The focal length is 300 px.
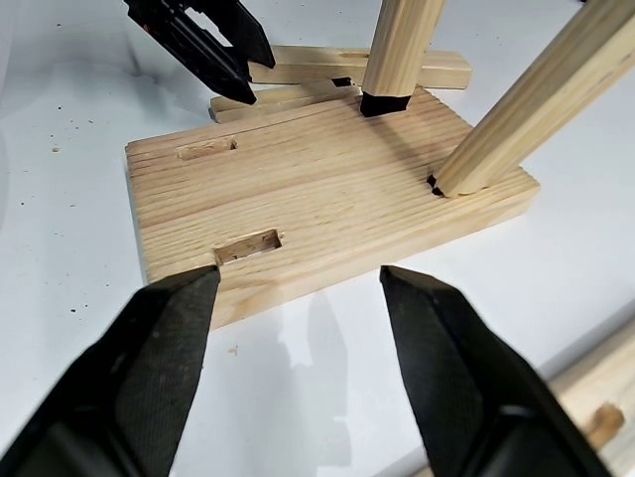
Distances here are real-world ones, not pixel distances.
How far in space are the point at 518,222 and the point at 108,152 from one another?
0.951 ft

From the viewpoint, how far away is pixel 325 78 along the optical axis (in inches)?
11.25

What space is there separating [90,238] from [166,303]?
0.15 meters

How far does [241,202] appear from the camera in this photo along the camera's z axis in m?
0.17

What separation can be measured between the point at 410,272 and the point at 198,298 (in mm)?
64

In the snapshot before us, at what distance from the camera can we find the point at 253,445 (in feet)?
0.41

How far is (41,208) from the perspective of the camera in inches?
7.54

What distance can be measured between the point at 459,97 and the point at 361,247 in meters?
0.22

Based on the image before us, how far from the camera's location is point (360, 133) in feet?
0.68

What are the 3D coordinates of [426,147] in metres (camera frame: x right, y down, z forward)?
(0.075, -0.071, 0.199)

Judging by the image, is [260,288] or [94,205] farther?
[94,205]

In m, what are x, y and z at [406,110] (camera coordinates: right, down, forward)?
(0.069, -0.107, 0.222)

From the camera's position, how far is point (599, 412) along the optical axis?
0.386 feet

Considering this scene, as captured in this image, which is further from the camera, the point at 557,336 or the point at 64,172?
the point at 64,172

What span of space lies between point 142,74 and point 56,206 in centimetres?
16.4

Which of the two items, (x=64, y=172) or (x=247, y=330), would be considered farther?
(x=64, y=172)

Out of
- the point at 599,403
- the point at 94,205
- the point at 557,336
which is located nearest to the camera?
the point at 599,403

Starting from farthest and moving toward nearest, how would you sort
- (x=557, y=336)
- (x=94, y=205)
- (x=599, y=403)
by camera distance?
(x=94, y=205), (x=557, y=336), (x=599, y=403)

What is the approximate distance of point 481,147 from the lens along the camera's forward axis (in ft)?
0.50

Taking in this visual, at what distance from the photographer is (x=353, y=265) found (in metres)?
0.16

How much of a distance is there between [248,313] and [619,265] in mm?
219

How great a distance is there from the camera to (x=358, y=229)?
0.16 meters

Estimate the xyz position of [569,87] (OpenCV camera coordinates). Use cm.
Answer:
(10.1, -6.6, 11.7)
